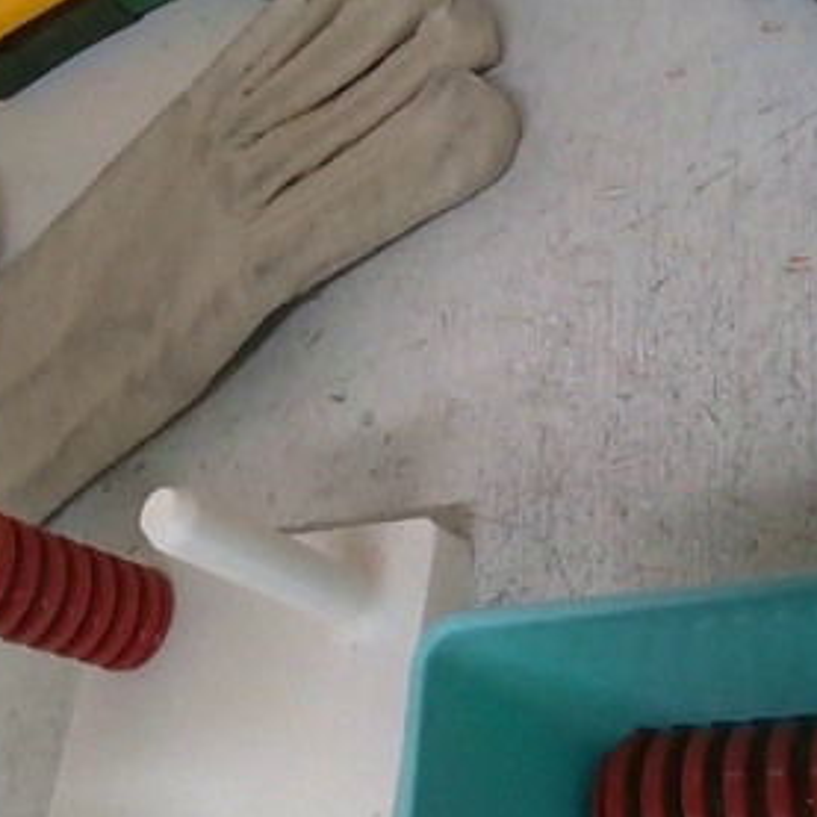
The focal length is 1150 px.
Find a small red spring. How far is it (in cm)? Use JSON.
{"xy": [60, 597], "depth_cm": 27.4}
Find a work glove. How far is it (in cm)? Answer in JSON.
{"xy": [340, 125], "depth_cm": 32.6}
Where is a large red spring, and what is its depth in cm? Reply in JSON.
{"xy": [762, 806], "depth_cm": 18.2}
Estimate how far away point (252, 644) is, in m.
0.28
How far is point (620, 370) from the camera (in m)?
0.27
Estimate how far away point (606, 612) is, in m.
0.16
